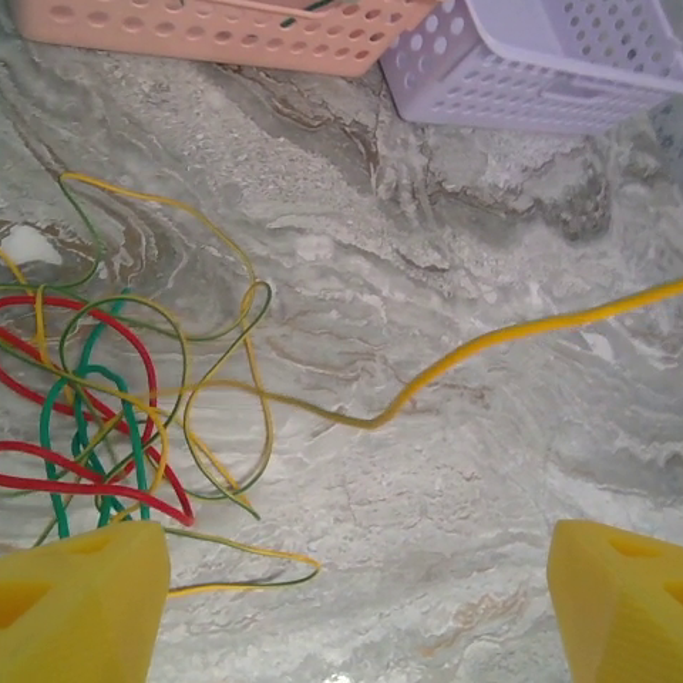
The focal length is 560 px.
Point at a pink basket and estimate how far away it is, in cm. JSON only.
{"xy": [340, 39], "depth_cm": 30.1}
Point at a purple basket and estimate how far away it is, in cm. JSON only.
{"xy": [531, 64], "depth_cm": 31.2}
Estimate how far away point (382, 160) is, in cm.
34.2
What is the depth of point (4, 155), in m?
0.226
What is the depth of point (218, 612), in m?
0.216
